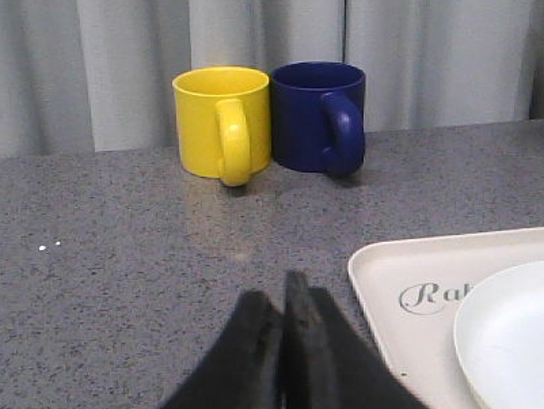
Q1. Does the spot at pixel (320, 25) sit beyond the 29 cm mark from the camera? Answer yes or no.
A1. Yes

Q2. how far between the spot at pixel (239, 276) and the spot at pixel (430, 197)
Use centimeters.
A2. Around 19.2 cm

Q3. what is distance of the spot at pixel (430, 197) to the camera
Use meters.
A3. Around 0.561 m

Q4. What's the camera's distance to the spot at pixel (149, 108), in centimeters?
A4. Around 67.2 cm

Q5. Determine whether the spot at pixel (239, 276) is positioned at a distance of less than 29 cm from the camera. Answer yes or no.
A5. No

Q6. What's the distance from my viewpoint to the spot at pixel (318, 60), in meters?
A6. Around 0.651 m

